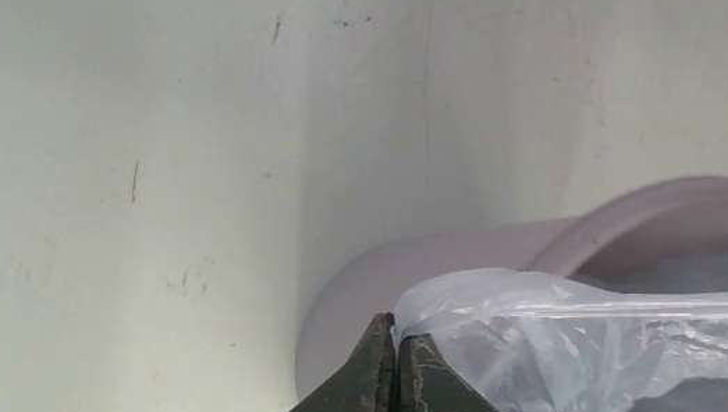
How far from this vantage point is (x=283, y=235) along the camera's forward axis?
0.422m

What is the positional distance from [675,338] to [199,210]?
31.3 cm

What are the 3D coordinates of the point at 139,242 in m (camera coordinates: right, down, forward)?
(-0.143, 0.025, 0.392)

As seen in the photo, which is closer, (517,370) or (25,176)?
(517,370)

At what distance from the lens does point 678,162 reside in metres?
0.543

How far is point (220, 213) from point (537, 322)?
0.961 feet

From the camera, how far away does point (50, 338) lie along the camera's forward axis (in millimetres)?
374

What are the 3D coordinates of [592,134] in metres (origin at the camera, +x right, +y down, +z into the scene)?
(0.198, -0.062, 0.511)

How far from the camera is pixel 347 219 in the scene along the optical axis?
1.434ft

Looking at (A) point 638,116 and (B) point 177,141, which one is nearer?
(B) point 177,141

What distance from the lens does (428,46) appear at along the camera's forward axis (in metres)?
0.463

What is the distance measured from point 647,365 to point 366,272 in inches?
10.24

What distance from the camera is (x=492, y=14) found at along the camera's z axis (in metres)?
0.482

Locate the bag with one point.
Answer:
(646, 344)

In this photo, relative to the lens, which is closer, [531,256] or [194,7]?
[531,256]

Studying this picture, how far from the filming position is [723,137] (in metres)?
0.562

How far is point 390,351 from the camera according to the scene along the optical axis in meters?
0.116

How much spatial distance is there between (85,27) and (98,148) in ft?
0.242
